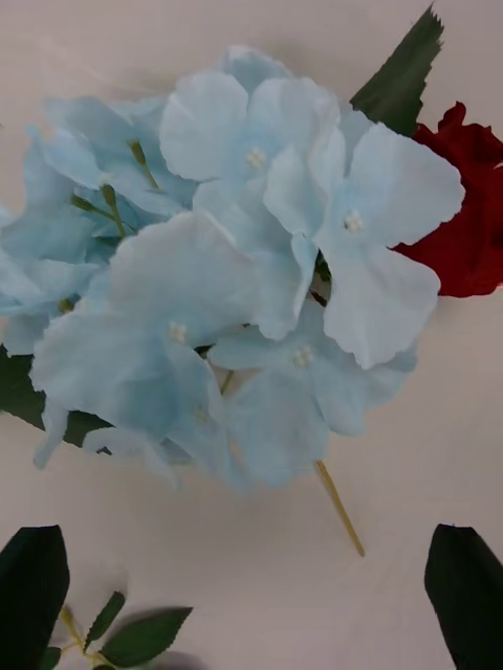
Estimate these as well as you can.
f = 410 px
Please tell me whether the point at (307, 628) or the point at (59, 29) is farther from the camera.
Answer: The point at (307, 628), I'd say.
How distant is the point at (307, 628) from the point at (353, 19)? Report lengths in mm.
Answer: My estimate is 359 millimetres.
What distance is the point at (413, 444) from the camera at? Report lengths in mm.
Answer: Somewhere near 251 millimetres.
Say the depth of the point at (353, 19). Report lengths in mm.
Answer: Around 176 millimetres.
